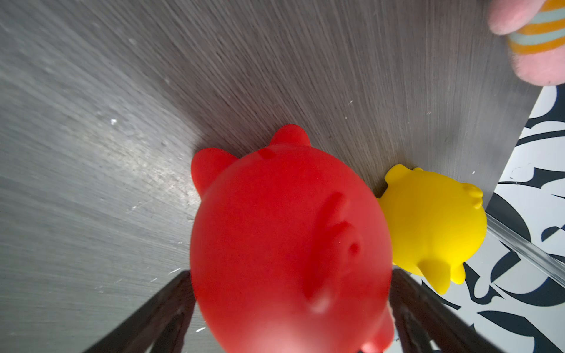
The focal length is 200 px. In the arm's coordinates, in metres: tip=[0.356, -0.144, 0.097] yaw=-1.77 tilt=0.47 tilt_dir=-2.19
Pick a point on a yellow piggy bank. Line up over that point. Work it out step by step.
Yellow piggy bank: pixel (432, 206)
Spot straight below the gripper: (242, 176)
Error right in the image ≈ 0.166 m
Error up in the image ≈ -0.049 m
Image right, in the arm's axes = (cos(yaw), sin(yaw)) = (cos(-1.77), sin(-1.77)) = (-0.198, -0.980)
Image up, in the arm's axes = (-sin(yaw), cos(yaw)) = (0.980, -0.198)
Move = error right × image right + error up × image up = 0.166 × (-0.198, -0.980) + (-0.049) × (0.980, -0.198) = (-0.081, -0.153) m
Goal = tip + move = (0.356, -0.144) + (-0.081, -0.153) = (0.275, -0.297) m
Distance to move = √((-0.081)² + (-0.153)²) = 0.173 m
Already lined up (within 0.02 m)? 0.173 ≥ 0.02, so no
